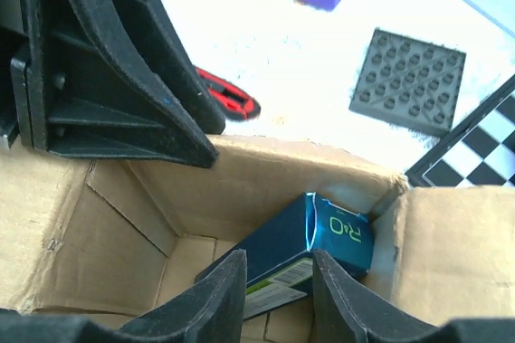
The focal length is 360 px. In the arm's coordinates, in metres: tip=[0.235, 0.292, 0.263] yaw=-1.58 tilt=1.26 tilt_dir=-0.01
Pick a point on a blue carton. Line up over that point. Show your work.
Blue carton: at (279, 249)
Spot straight below the gripper: (278, 295)
Error right in the picture ≈ 0.000 m
Error up in the picture ≈ 0.022 m
Picture right, in the arm's axes = (cos(yaw), sin(yaw)) = (cos(-1.58), sin(-1.58)) = (-0.009, -1.000)
Picture up, in the arm's axes = (-sin(yaw), cos(yaw)) = (1.000, -0.009)
Move = error right · picture right + error up · picture up = 0.000 · (-0.009, -1.000) + 0.022 · (1.000, -0.009) = (0.022, 0.000) m
Target = tip + move = (0.235, 0.292) + (0.022, 0.000) = (0.257, 0.292) m
Length of the move = √(0.022² + 0.000²) = 0.022 m
Already lined up (within 0.02 m)? 0.022 ≥ 0.02, so no
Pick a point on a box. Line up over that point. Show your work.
Box: at (100, 240)
Spot straight below the gripper: (278, 295)
Error right in the picture ≈ -0.100 m
Error up in the picture ≈ 0.020 m
Picture right, in the arm's axes = (cos(yaw), sin(yaw)) = (cos(-1.58), sin(-1.58)) = (-0.009, -1.000)
Picture up, in the arm's axes = (-sin(yaw), cos(yaw)) = (1.000, -0.009)
Move = error right · picture right + error up · picture up = -0.100 · (-0.009, -1.000) + 0.020 · (1.000, -0.009) = (0.021, 0.100) m
Target = tip + move = (0.235, 0.292) + (0.021, 0.100) = (0.256, 0.392) m
Length of the move = √(0.021² + 0.100²) = 0.102 m
Already lined up (within 0.02 m)? 0.102 ≥ 0.02, so no
